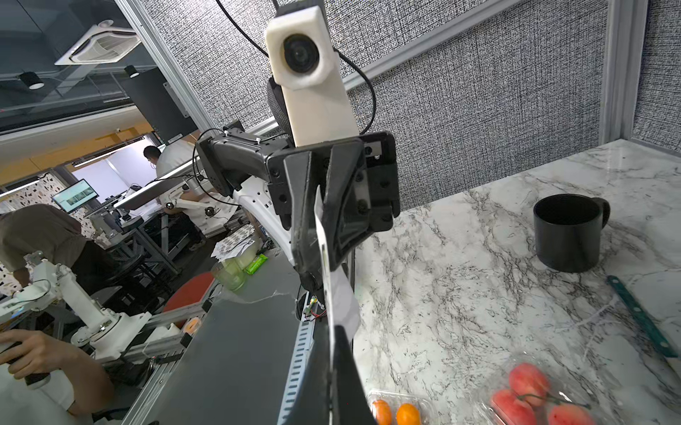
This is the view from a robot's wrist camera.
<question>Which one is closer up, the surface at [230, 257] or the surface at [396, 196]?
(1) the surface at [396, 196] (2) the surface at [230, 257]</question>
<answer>1</answer>
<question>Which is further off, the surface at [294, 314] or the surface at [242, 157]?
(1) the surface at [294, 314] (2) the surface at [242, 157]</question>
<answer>1</answer>
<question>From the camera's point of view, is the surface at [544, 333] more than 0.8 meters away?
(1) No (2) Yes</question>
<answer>1</answer>
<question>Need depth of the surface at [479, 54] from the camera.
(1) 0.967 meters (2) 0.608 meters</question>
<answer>2</answer>
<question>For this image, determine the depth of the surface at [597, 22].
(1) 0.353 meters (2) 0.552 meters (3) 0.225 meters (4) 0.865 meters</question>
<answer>2</answer>
